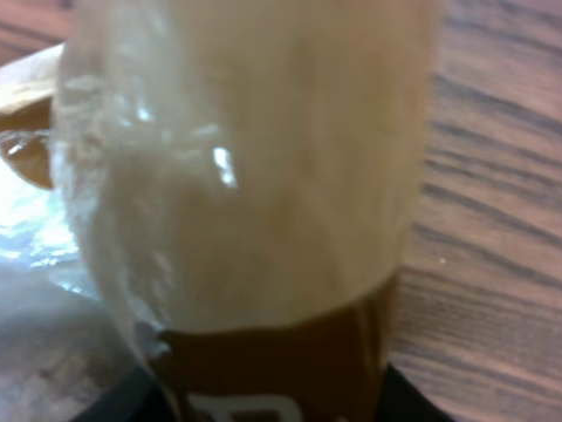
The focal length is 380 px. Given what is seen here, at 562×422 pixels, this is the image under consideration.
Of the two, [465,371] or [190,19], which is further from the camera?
[465,371]

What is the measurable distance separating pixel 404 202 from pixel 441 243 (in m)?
0.014

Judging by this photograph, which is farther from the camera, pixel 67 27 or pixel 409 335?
pixel 409 335

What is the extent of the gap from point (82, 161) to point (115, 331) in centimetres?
4.5

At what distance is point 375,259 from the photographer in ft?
0.296

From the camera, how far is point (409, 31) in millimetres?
75

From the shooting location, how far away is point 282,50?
0.242 feet

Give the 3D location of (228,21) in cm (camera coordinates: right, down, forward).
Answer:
(-1.0, -3.7, 7.3)

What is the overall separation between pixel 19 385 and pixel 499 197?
13.5cm

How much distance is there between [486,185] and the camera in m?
0.086

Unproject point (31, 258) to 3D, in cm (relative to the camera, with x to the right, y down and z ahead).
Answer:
(-6.0, 1.1, 9.0)

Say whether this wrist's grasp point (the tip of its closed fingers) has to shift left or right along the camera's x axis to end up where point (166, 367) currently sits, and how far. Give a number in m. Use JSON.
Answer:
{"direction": "left", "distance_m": 0.019}

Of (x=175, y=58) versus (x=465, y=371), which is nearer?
(x=175, y=58)

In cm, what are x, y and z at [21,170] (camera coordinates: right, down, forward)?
(-5.7, -0.9, 8.1)

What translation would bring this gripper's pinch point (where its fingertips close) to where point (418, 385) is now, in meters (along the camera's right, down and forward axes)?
(0.040, 0.012, 0.007)

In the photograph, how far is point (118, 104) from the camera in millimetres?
77

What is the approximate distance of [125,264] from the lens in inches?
3.43

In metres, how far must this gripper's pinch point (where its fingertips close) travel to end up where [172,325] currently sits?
0.025

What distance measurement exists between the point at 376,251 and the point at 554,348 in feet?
0.182

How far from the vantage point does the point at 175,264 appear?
85 mm

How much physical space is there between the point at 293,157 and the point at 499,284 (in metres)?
0.060

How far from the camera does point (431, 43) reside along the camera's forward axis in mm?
77

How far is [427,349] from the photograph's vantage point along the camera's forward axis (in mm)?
99

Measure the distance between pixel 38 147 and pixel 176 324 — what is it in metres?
0.049
